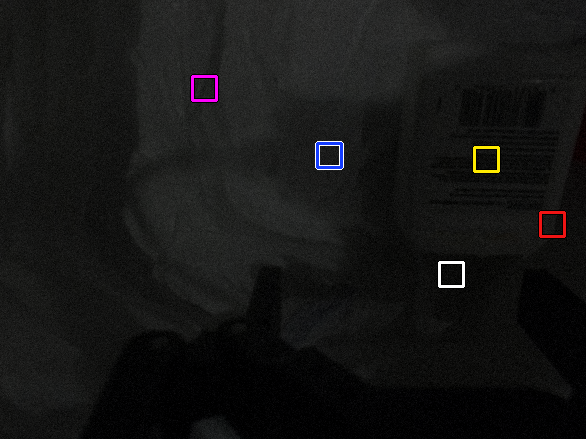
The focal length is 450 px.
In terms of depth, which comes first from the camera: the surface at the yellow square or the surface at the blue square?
The surface at the yellow square
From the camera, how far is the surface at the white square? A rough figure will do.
17 cm
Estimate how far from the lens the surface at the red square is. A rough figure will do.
15 cm
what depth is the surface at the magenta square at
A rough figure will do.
17 cm
